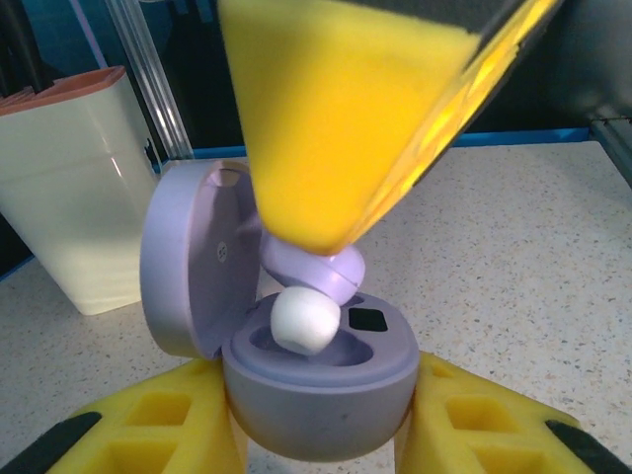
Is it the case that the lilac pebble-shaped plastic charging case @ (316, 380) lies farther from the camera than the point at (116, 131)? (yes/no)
no

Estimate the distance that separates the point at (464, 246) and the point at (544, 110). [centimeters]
34.0

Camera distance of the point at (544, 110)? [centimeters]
56.7

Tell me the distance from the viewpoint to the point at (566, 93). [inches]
21.5

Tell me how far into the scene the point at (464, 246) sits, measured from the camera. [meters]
0.371

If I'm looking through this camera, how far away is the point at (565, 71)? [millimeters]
530

